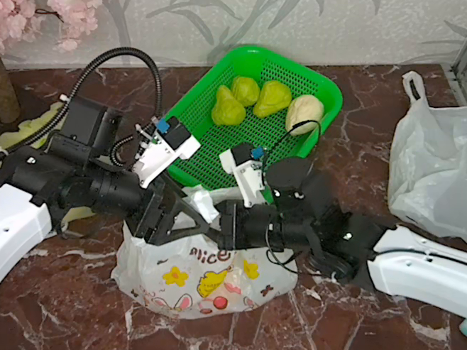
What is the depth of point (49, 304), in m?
0.884
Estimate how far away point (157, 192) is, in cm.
62.7
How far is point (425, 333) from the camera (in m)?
0.849
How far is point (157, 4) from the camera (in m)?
1.149
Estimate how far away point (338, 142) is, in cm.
109.4
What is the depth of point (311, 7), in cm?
115.3
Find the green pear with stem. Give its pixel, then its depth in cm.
(226, 111), 107.1 cm
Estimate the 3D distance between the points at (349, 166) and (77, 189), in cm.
66.6
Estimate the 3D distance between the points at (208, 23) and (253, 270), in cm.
59.2
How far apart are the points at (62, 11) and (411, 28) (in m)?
0.805
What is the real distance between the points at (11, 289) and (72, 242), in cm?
12.7
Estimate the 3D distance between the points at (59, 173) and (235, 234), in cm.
26.1
